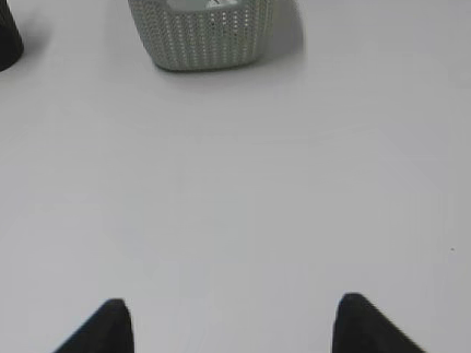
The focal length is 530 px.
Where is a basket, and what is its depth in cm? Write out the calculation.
Position in the image: (196, 26)
Edge pixels: (137, 27), (271, 27)
Span in the image = 271 - 137 = 134 px
Actual span ≈ 12.7 cm
Distance from the camera = focal length * actual span / span in the image = 530 * 12.7 / 134 = 50.2 cm
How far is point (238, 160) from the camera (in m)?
0.46
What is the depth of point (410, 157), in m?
0.46
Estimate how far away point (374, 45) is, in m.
0.55
